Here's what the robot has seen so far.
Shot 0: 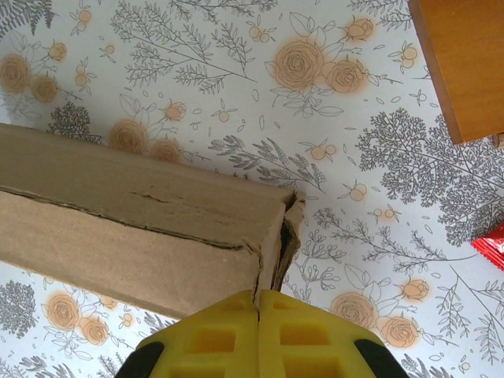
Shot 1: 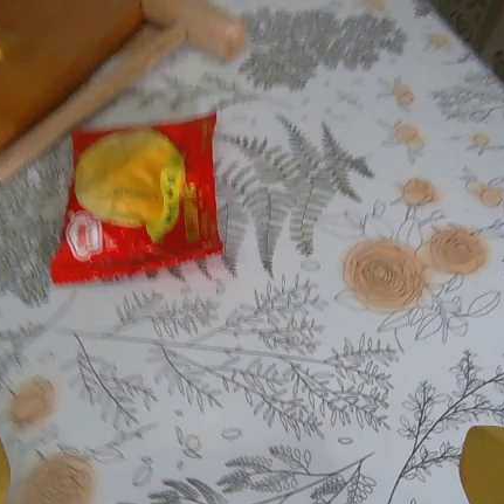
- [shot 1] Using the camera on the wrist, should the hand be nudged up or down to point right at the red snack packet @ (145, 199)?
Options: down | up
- up
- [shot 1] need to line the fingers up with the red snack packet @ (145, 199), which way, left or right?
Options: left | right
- left
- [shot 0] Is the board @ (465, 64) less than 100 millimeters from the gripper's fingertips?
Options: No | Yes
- No
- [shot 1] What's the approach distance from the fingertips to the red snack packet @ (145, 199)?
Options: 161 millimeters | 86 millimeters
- 161 millimeters
